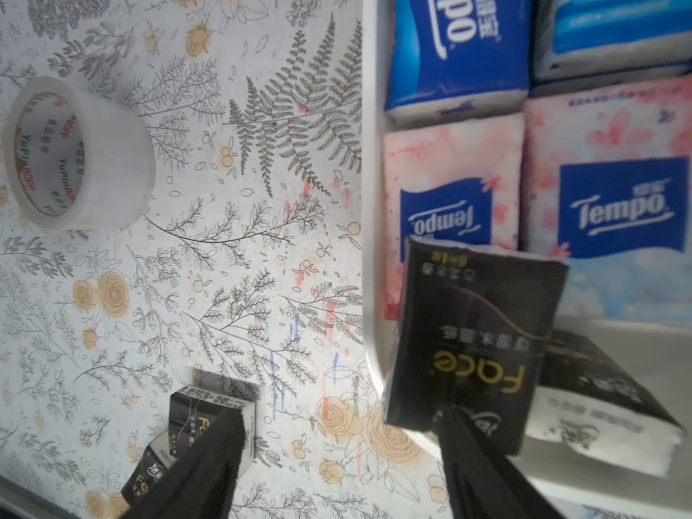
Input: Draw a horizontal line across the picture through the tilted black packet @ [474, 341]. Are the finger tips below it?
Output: Yes.
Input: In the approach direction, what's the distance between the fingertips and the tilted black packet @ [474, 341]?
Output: 0.6cm.
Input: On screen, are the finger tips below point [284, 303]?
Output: Yes.
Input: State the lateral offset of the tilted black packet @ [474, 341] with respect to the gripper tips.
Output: 4.0cm right.
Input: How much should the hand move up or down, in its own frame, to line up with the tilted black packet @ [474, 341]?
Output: 2.7cm up.
